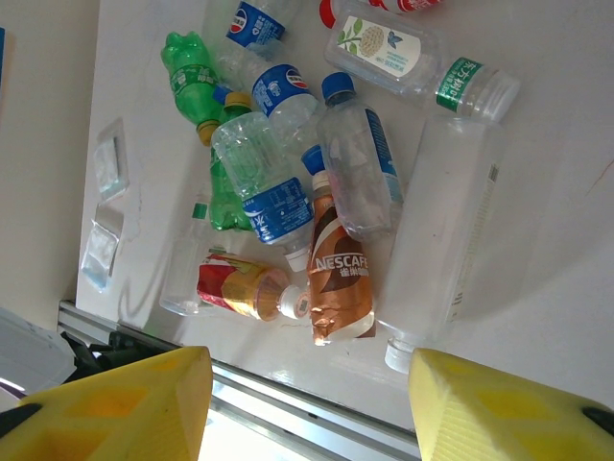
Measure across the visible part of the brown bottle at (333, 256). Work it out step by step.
True size ≈ 4.9 cm
Opposite edges: (310, 258), (364, 254)
Size in pixels = √((364 − 310)² + (258 − 254)²) = 54 px
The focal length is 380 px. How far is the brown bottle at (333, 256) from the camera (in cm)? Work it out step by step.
Depth = focal length × true size / size in pixels = 380 × 4.9 / 54 = 34.5 cm
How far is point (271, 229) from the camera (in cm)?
36.4
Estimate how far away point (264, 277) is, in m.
0.390
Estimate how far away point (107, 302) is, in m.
0.653
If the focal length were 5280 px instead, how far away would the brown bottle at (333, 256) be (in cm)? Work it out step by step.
Depth = focal length × true size / size in pixels = 5280 × 4.9 / 54 = 479.1 cm
